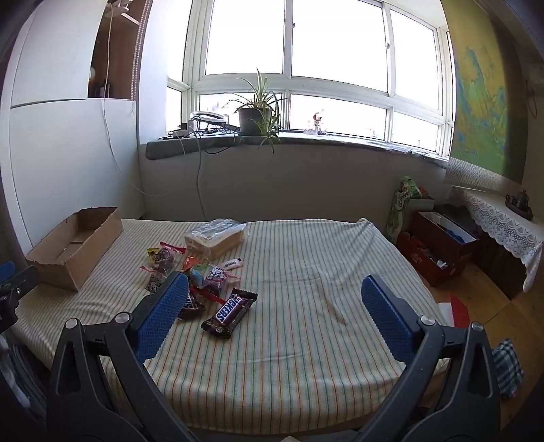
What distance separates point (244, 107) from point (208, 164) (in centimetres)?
26.4

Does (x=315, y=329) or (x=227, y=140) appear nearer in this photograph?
(x=315, y=329)

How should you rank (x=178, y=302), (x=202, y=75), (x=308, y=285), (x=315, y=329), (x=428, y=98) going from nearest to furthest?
1. (x=178, y=302)
2. (x=315, y=329)
3. (x=308, y=285)
4. (x=202, y=75)
5. (x=428, y=98)

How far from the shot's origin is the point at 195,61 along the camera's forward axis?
1.18 meters

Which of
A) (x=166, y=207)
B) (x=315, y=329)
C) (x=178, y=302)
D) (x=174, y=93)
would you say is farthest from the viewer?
(x=174, y=93)

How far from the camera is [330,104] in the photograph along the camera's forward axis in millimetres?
1413

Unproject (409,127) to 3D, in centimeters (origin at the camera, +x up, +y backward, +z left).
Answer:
(78.2, -146.9, -121.6)

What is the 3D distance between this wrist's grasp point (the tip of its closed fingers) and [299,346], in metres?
0.15

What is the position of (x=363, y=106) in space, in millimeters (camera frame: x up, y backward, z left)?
(870, -1418, -732)

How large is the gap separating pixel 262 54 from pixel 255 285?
1589mm

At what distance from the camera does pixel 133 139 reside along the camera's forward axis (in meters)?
0.70

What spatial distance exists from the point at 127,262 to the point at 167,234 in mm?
126

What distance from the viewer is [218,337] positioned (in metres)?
0.22

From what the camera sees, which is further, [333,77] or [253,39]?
[333,77]

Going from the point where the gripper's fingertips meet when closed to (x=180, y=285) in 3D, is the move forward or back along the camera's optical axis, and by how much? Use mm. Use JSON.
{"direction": "back", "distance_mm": 36}

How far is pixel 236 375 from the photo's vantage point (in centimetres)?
17.2

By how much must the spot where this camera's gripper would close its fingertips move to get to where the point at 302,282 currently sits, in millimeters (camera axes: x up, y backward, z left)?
(-71, -193, -46)

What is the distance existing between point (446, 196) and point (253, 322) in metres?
1.22

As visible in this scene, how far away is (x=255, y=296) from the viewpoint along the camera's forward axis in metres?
0.27

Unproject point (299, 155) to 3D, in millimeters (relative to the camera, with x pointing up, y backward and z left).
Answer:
(230, -794, -102)

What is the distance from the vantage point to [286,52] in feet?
3.98

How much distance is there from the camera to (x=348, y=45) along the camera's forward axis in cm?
119.9

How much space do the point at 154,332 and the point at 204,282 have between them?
0.23 meters

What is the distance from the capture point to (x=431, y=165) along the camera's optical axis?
82.0 centimetres

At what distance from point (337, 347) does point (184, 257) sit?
31.0cm

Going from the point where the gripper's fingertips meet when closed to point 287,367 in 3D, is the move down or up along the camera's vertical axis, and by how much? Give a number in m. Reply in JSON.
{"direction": "down", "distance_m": 0.130}

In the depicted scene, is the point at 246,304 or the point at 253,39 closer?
the point at 246,304
